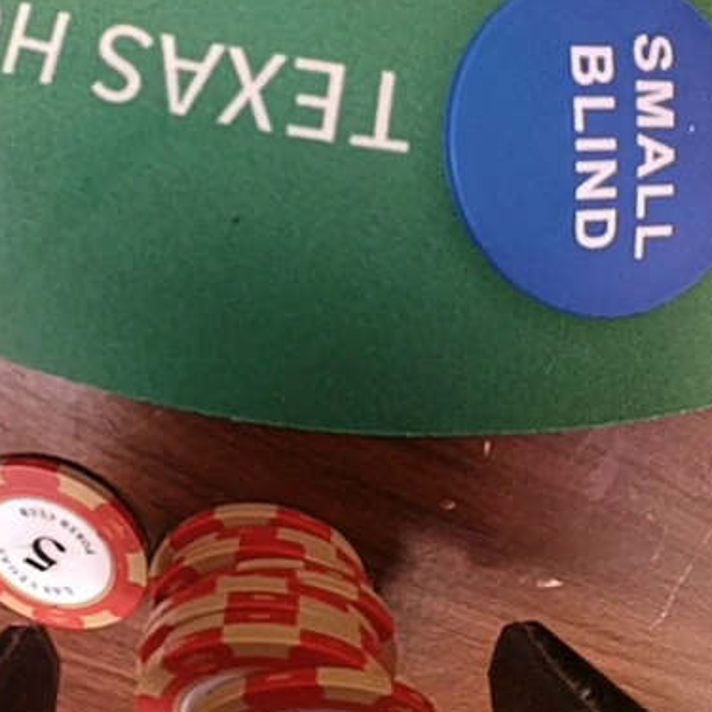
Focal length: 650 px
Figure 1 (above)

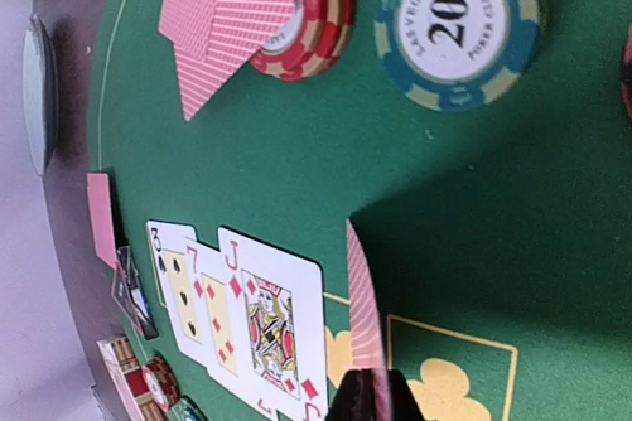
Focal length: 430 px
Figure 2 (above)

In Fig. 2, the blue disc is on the right.
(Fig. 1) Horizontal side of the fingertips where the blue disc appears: right
